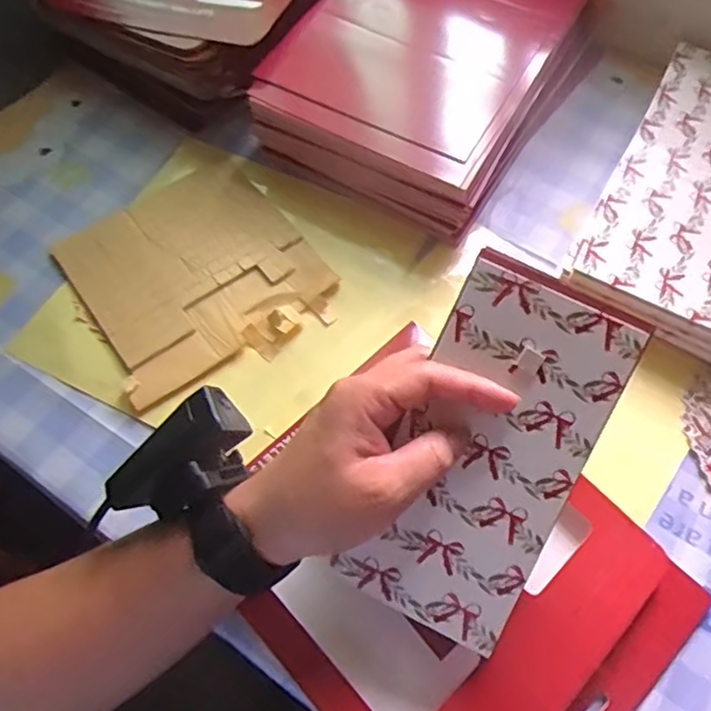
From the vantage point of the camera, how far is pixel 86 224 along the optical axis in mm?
466

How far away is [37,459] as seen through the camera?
1.241 feet

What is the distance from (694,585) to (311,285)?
296 mm

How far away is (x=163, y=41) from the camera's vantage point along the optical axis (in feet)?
1.429

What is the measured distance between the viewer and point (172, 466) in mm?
292

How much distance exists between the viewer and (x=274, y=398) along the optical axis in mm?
406

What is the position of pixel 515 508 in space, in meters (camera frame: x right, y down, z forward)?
(0.078, 0.075, 0.302)

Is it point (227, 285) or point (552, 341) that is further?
point (227, 285)

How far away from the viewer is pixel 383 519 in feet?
0.896

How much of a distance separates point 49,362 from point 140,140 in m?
0.197

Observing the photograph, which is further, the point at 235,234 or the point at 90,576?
the point at 235,234

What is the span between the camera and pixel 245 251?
1.462 feet

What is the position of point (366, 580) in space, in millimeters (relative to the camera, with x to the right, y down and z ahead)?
(5, 112, 311)

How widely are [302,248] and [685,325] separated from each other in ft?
0.861

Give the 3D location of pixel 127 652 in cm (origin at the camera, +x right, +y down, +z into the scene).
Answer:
(-11.0, 14.2, 30.1)

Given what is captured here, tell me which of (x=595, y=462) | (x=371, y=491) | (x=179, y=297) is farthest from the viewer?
(x=179, y=297)

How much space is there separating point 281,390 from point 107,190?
8.25 inches

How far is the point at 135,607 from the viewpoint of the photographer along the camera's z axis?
294 mm

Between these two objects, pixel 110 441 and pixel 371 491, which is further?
pixel 110 441

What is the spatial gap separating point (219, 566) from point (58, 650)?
90 mm

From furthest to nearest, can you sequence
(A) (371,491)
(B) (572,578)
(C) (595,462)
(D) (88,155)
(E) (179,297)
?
(D) (88,155) > (E) (179,297) > (C) (595,462) > (B) (572,578) > (A) (371,491)

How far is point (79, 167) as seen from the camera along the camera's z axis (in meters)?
0.485

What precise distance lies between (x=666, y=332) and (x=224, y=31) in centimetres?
40.4
